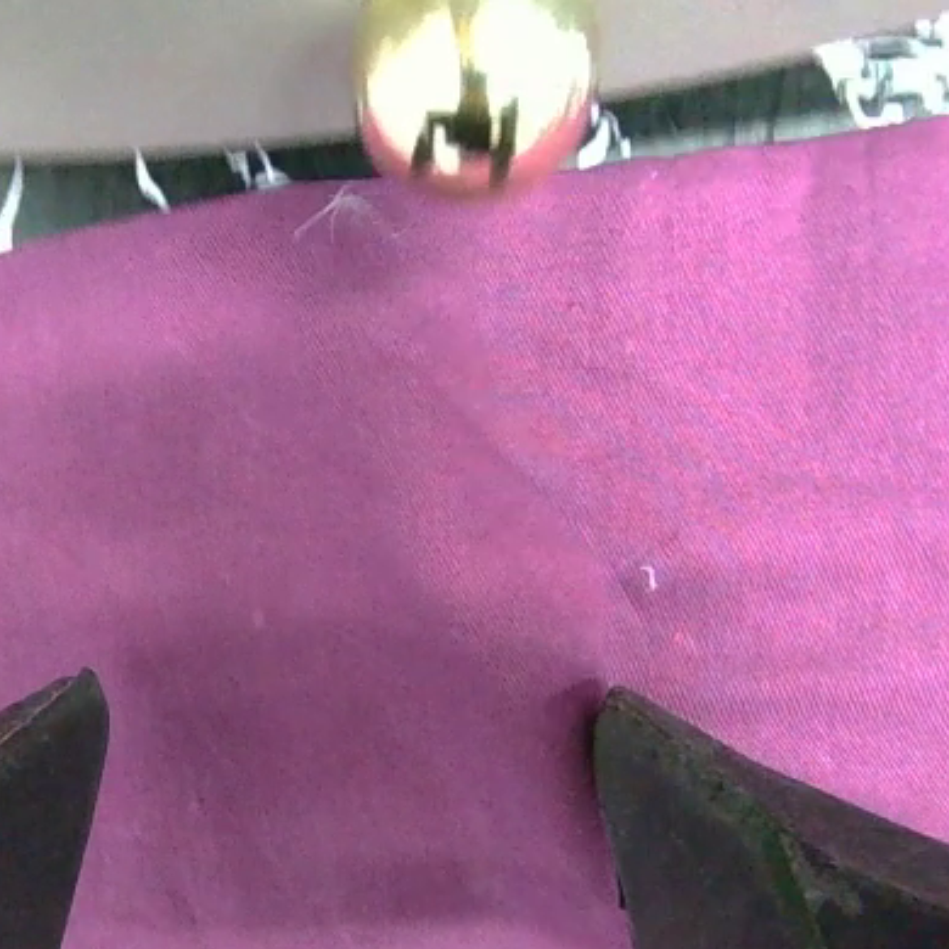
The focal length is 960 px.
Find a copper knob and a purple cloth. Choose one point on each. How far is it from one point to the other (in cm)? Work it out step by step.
Copper knob: pixel (473, 86), depth ≈ 8.2 cm
Purple cloth: pixel (765, 439), depth ≈ 14.0 cm
Gap across the image ≈ 5.5 cm
Depth gap = 14.0 − 8.2 = 5.8 cm
Total distance = √(gap across the image² + depth gap²) = √(5.5² + 5.8²) = 8.0 cm
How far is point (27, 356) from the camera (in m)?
0.154
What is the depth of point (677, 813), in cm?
11.1
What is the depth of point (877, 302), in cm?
13.6
